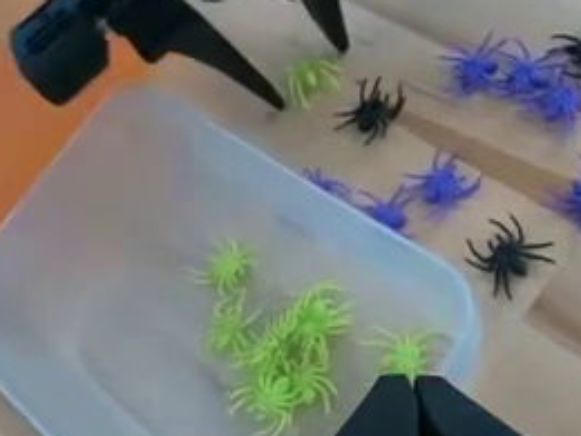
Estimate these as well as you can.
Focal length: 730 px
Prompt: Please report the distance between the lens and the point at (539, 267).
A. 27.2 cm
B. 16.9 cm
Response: A

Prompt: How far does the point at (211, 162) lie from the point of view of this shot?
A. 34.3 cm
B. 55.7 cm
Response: A

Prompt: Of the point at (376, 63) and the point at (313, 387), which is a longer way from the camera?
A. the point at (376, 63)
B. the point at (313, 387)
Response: A

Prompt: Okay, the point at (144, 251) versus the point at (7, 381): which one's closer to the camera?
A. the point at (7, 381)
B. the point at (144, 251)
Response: A

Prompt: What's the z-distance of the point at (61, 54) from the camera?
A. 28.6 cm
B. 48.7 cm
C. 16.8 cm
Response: A

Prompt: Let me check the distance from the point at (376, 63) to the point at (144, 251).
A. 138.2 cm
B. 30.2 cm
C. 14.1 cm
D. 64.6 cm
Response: C

